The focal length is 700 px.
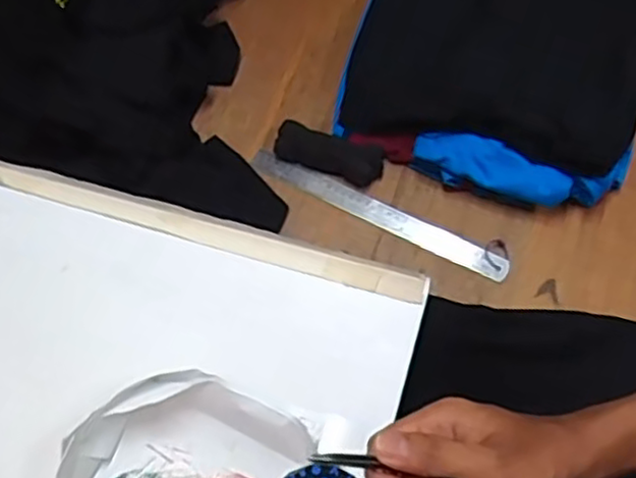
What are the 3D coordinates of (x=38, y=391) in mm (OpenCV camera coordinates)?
(-220, 120, 581)

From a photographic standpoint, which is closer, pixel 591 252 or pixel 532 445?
pixel 532 445

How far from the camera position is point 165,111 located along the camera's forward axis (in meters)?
0.822

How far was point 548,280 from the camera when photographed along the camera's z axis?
75.8 cm

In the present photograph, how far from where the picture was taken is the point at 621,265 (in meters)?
0.760

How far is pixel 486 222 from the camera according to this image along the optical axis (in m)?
0.777

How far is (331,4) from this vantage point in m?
0.957

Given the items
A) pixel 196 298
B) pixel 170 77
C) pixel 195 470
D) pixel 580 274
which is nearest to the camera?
pixel 195 470

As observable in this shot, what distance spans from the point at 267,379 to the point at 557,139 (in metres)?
0.420

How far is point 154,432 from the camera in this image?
21.70 inches

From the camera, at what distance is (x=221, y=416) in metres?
0.538

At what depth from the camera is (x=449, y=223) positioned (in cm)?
79.0

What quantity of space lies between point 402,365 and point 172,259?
215 mm

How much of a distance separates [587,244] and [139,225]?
482mm

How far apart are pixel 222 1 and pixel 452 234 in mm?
433

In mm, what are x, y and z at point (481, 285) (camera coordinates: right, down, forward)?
(180, 52, 757)

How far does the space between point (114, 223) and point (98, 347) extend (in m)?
0.108

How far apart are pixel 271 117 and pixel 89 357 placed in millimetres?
381

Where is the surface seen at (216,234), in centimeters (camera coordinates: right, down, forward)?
(-8.8, -0.4, 62.1)

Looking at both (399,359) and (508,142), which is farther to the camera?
(508,142)

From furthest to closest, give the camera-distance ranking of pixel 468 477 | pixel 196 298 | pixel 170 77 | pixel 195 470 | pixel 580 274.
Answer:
pixel 170 77 > pixel 580 274 > pixel 196 298 > pixel 195 470 > pixel 468 477

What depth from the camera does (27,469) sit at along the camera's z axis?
22.09 inches

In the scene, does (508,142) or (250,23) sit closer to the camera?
(508,142)
